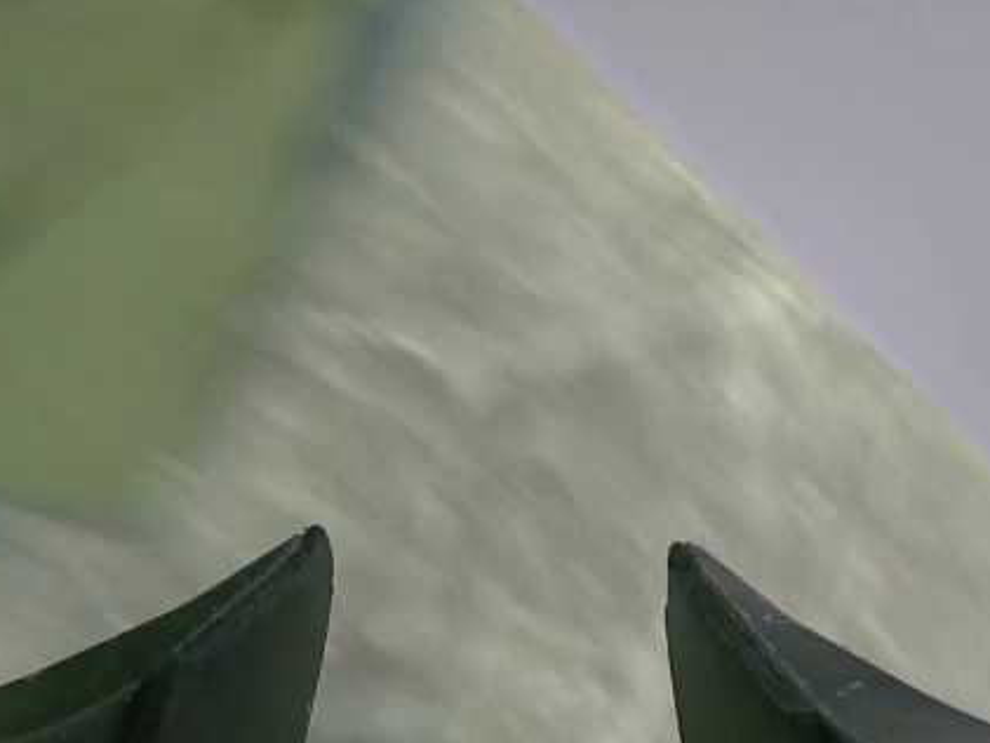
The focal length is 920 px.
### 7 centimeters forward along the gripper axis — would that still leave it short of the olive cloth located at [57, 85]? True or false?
True

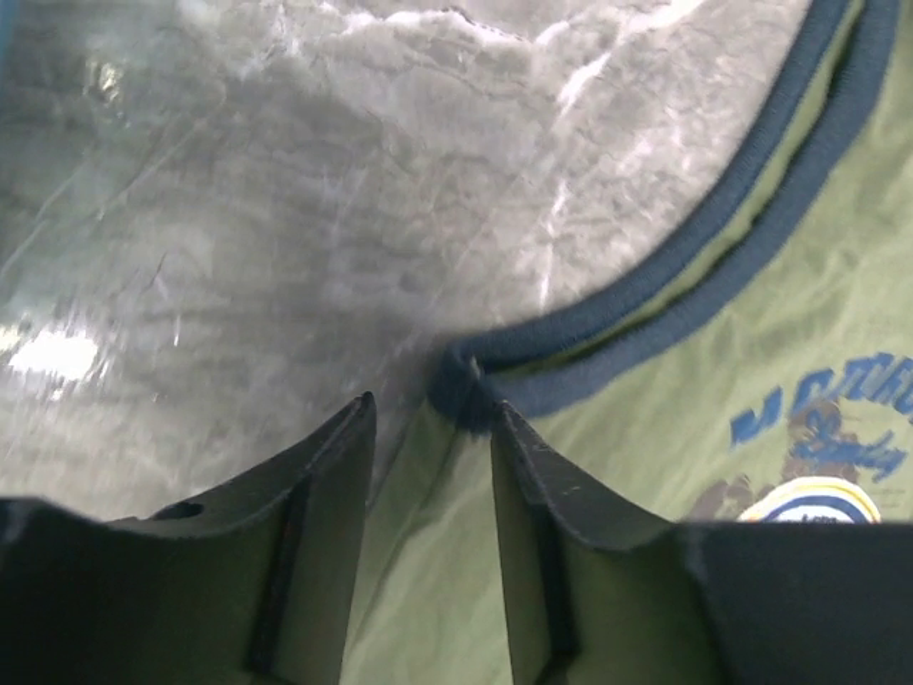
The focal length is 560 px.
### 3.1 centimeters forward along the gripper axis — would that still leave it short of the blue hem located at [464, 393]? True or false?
False

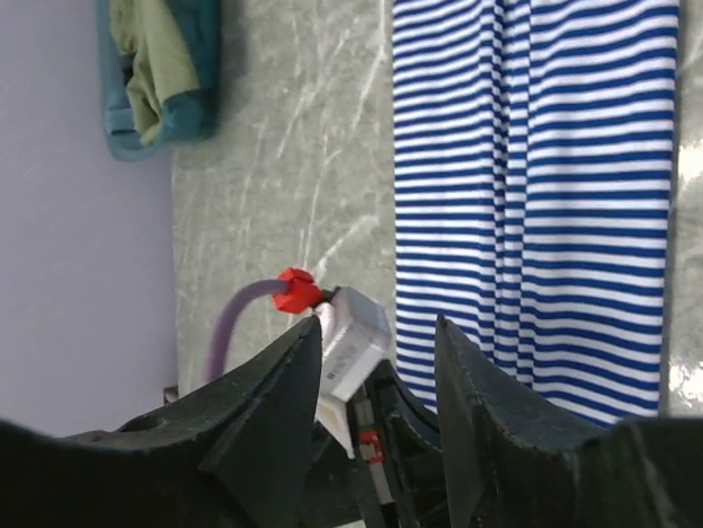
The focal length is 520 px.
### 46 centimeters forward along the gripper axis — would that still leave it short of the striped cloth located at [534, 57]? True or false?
False

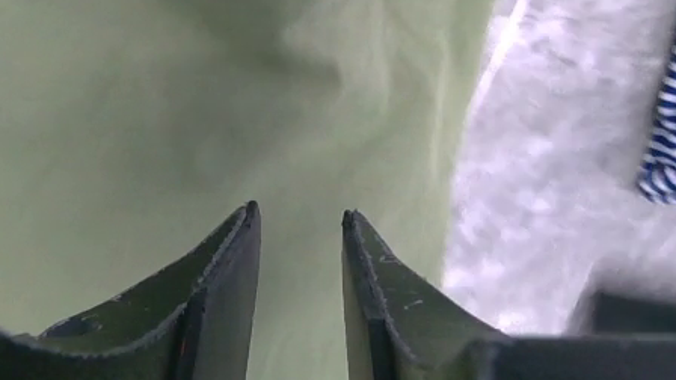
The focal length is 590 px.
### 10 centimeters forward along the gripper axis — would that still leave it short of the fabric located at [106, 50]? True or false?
False

